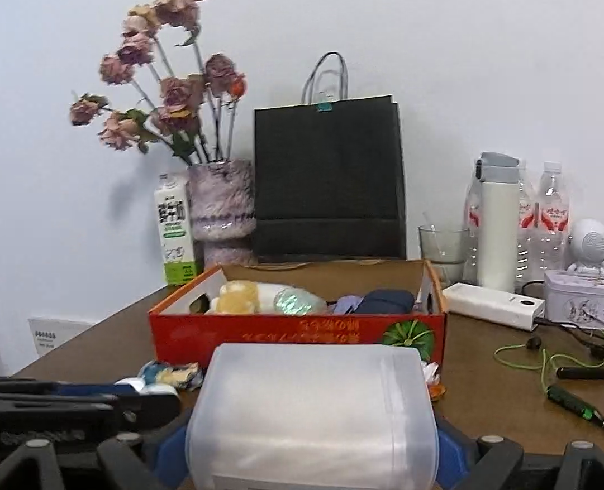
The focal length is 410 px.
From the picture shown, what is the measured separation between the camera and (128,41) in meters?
0.582

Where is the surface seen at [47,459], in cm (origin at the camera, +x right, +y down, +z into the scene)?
(-5.5, 4.2, 6.7)

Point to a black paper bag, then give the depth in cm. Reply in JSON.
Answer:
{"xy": [329, 183], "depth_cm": 67.9}

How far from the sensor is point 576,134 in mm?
607

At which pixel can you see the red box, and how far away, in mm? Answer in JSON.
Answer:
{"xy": [299, 332], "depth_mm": 407}

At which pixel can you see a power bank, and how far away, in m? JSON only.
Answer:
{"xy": [491, 303], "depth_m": 0.517}

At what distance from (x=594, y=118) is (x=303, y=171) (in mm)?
535

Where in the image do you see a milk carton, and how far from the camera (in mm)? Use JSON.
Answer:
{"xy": [174, 234], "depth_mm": 806}

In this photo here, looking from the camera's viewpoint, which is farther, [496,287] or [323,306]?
[496,287]

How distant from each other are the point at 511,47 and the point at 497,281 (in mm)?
424

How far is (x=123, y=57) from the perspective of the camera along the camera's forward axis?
584 millimetres

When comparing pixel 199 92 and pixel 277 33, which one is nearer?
pixel 199 92

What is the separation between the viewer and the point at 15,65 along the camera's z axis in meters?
1.021

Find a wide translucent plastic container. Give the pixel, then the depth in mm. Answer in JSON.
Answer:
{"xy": [313, 427], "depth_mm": 108}

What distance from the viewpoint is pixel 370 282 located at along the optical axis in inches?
23.83

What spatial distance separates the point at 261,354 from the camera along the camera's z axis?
0.132 m

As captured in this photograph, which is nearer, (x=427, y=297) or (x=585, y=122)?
(x=427, y=297)

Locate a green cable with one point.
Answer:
[573,395]

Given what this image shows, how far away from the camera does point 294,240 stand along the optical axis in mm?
713

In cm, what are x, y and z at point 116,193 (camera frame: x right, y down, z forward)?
(-45.8, -14.3, 96.5)

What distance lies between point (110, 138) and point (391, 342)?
574 mm

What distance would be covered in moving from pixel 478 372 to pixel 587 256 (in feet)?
1.246

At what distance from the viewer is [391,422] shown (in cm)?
10.8
